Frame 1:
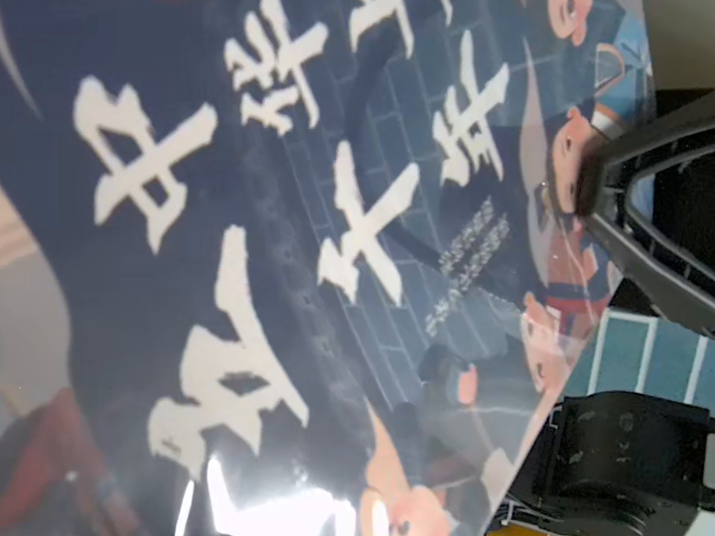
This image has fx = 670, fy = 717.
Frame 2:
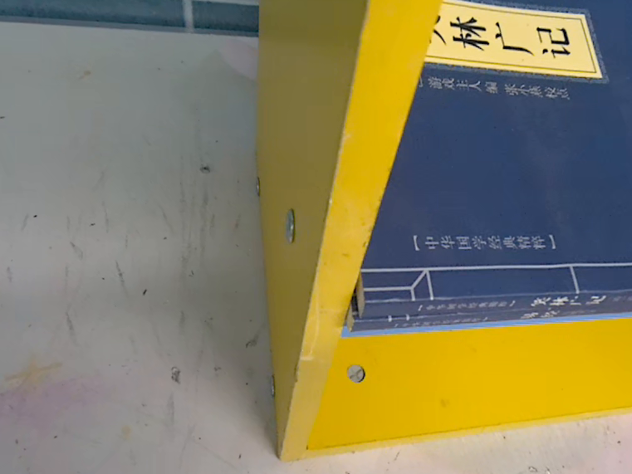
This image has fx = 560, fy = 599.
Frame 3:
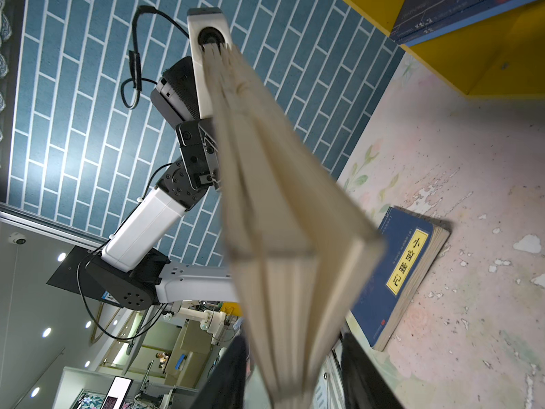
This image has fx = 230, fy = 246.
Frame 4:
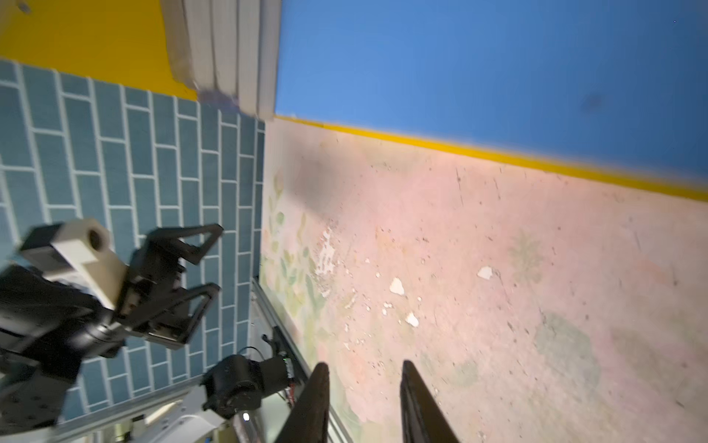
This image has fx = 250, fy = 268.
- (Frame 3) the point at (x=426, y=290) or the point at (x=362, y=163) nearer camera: point at (x=426, y=290)
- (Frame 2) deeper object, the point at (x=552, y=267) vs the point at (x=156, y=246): point at (x=156, y=246)
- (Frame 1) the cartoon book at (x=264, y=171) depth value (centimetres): 9
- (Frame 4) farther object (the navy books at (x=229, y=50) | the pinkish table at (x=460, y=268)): pinkish table
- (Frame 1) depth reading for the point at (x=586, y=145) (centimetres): 18
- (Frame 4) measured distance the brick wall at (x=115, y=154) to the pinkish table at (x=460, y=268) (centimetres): 66
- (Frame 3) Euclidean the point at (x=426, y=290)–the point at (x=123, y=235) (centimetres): 44
